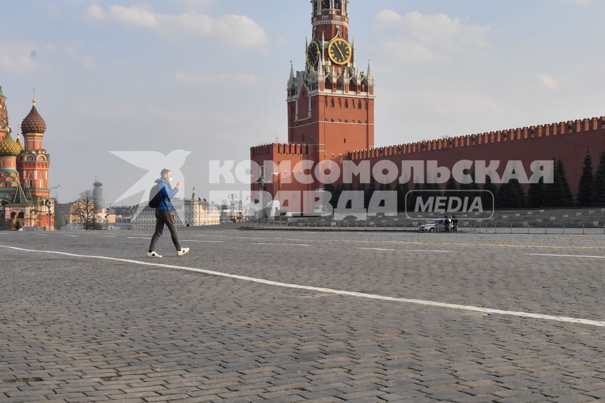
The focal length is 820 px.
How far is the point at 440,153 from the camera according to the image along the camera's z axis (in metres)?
57.9

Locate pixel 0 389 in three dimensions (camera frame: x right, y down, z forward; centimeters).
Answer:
(-144, 90, 398)

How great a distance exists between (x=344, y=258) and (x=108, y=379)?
8699mm

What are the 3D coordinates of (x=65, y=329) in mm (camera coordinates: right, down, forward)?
(-1672, 907, 5882)

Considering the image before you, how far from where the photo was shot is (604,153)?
41507 millimetres

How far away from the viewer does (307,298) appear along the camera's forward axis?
293 inches

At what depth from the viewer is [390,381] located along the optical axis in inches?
157

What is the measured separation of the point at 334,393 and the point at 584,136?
44156 mm

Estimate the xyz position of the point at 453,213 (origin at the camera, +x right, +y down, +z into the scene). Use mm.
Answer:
(9539, 739, 51509)

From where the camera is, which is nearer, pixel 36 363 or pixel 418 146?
pixel 36 363

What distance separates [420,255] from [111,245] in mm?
8133

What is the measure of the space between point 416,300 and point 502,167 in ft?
147

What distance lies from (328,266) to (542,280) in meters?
3.39

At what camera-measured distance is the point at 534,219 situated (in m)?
41.5

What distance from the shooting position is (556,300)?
6.91 m

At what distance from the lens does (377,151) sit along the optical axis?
221ft

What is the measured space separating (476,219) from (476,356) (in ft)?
139

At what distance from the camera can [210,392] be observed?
3.88 metres

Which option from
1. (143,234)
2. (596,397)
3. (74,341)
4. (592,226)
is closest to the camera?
(596,397)

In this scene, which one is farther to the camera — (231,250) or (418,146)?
(418,146)

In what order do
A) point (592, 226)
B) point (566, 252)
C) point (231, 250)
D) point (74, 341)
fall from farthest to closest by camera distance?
1. point (592, 226)
2. point (231, 250)
3. point (566, 252)
4. point (74, 341)

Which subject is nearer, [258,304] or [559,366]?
[559,366]

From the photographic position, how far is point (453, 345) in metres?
4.88
